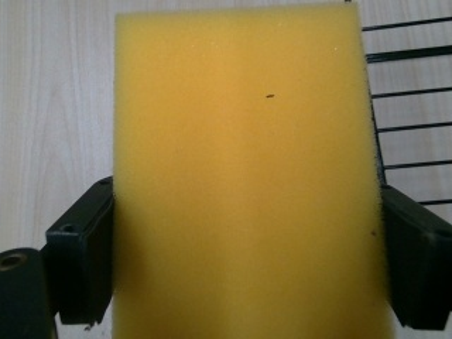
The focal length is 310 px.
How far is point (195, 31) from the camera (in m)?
0.080
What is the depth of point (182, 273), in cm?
7.5
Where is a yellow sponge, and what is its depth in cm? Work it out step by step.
Position in the image: (242, 175)
Opposite edges: (115, 171), (375, 171)
Apparent size = 375 - 115 = 260 px
Actual size ≈ 6.6 cm
Distance = focal length × actual size / apparent size = 310 × 6.6 / 260 = 7.9 cm
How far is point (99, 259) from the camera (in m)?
0.071
